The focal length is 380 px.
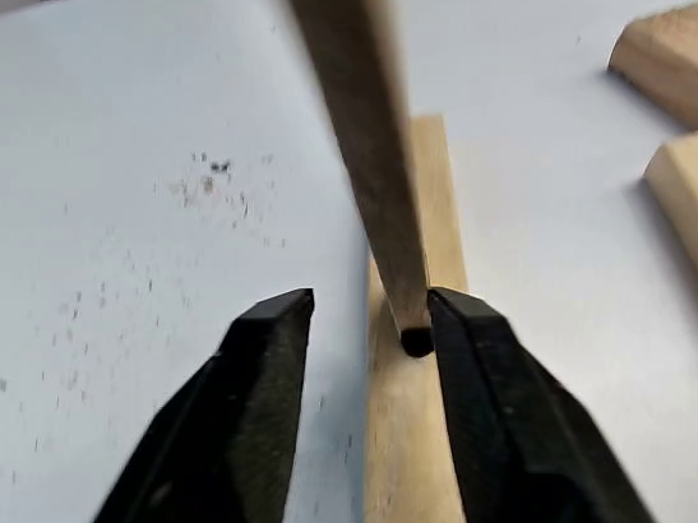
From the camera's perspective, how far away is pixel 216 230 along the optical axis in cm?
21.9

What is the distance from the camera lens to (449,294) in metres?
0.088

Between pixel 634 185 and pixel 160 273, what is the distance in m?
0.242

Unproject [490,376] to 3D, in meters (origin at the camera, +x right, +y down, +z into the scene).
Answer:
(0.023, 0.018, 0.061)

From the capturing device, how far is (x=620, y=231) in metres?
0.171

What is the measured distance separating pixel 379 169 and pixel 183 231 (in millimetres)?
189

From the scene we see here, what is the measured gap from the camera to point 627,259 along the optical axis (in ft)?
0.528

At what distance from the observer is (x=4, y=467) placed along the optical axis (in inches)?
5.90

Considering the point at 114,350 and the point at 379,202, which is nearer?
the point at 379,202

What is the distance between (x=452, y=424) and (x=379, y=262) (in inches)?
1.46

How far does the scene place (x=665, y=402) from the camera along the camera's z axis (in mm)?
123

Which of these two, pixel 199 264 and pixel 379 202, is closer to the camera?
pixel 379 202

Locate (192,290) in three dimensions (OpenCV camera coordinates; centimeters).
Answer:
(-7.8, 1.4, 19.4)

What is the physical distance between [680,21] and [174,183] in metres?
0.301

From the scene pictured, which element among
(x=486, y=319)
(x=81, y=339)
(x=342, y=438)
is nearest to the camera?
(x=486, y=319)

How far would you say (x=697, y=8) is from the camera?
0.654 ft

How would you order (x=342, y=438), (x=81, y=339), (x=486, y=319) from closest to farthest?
(x=486, y=319), (x=342, y=438), (x=81, y=339)

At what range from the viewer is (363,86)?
5.2 centimetres

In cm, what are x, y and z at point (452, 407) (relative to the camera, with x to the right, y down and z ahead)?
(2.1, 3.0, 7.7)

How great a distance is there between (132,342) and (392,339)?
4.89 inches

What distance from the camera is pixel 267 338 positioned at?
7.1 centimetres

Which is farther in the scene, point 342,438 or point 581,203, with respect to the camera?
point 581,203
